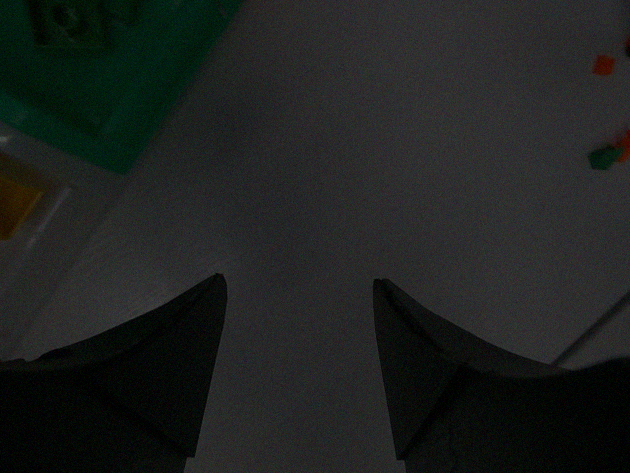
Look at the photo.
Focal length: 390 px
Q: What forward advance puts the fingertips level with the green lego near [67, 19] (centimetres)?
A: approx. 13 cm
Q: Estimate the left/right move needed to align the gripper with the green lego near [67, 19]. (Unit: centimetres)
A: 12 cm left
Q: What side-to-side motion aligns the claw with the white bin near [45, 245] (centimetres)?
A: 13 cm left
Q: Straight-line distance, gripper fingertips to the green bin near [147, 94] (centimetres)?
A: approx. 13 cm
